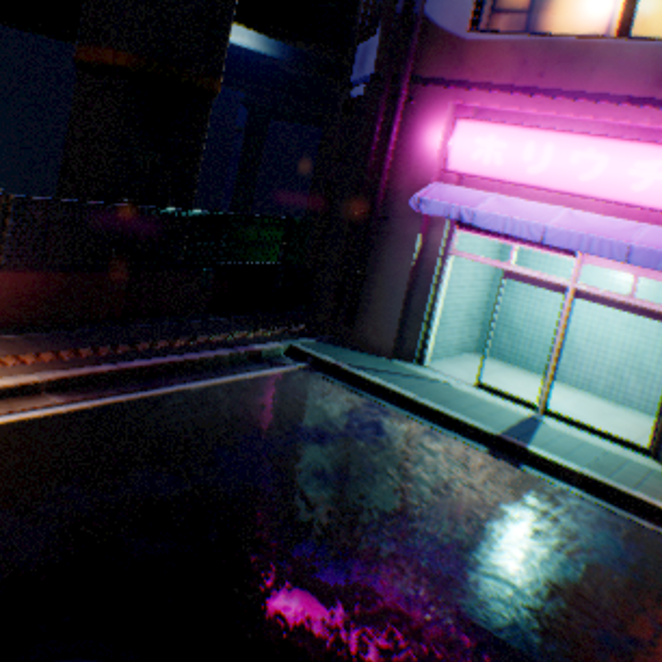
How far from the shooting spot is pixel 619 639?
25.9 feet

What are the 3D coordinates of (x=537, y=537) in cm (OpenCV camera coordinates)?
(242, 238, 950)

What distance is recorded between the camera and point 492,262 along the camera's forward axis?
14041 millimetres

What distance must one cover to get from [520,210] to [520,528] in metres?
5.97

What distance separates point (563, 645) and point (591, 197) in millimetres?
7712

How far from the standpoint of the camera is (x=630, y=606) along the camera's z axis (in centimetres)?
854

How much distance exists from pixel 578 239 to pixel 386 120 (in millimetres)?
4691

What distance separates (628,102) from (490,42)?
2765 millimetres

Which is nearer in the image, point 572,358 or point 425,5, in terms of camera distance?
point 425,5

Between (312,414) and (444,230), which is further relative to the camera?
(444,230)

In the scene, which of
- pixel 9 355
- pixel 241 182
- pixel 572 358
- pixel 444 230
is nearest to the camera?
pixel 9 355

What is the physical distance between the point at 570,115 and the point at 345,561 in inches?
349

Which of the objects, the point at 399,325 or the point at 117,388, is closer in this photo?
the point at 117,388

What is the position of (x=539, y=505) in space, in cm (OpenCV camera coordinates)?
(271, 221, 1046)

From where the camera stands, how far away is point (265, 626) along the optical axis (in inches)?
254

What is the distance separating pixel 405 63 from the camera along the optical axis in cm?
1373

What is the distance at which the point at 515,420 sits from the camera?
1311cm

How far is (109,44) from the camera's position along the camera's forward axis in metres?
12.5

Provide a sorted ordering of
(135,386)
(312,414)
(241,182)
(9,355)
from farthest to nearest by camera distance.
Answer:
1. (241,182)
2. (312,414)
3. (135,386)
4. (9,355)

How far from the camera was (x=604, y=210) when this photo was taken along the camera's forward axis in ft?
42.6

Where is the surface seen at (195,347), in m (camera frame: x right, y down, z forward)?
(-2.48, 0.23, 12.56)

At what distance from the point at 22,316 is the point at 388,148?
7.87m

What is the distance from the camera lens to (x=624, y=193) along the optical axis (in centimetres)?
1235
